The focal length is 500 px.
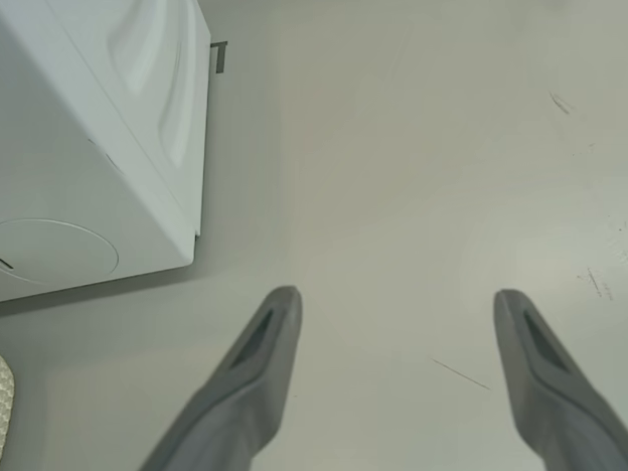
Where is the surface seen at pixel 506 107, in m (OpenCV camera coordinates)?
(0.218, -0.147, 0.548)

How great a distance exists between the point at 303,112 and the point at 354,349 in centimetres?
31.2

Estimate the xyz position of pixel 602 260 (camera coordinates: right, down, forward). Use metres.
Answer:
(0.255, 0.021, 0.412)

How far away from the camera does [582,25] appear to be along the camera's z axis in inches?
24.04

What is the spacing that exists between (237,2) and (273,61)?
0.585 feet

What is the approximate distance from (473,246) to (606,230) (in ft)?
0.402

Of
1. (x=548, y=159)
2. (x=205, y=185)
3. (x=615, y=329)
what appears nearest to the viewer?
(x=615, y=329)

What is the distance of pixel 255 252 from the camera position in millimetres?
491

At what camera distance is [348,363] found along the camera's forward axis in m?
0.404

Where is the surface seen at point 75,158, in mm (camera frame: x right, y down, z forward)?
(-157, -51, 351)

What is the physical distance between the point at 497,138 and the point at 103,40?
377 millimetres

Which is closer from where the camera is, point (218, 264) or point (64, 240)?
point (64, 240)

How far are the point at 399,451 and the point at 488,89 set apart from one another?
42.2cm

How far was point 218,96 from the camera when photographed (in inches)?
25.56

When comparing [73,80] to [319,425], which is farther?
[319,425]

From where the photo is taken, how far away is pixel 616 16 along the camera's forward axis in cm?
61.1

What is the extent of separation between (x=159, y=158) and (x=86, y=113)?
105mm

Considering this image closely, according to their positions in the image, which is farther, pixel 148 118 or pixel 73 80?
pixel 148 118

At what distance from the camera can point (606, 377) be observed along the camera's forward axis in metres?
0.353

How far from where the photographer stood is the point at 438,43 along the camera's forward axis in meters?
0.639

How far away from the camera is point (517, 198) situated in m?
0.470

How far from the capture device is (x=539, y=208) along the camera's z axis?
457 mm

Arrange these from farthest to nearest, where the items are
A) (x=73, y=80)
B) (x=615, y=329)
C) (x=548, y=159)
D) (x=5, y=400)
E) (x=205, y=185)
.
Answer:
(x=205, y=185) > (x=548, y=159) > (x=5, y=400) > (x=615, y=329) > (x=73, y=80)
